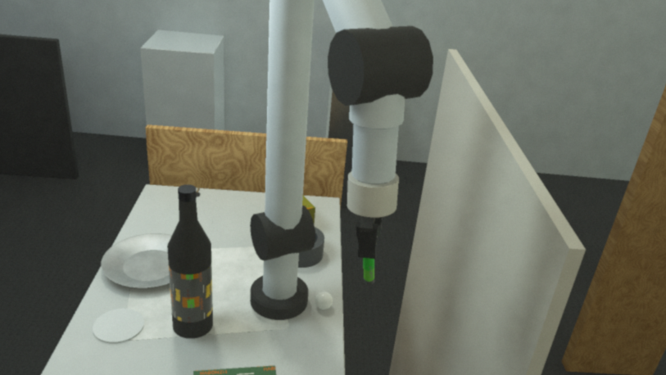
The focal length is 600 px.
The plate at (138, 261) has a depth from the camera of 1.295 metres.
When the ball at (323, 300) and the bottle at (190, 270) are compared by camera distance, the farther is the ball.
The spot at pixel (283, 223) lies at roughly 1.091 metres from the camera.
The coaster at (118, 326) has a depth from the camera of 1.119 metres.
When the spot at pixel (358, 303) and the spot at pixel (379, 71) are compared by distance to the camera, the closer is the spot at pixel (379, 71).
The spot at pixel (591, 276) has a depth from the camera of 2.717 metres.
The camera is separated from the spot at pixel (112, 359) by 1.054 metres.
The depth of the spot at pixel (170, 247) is 1.031 metres.
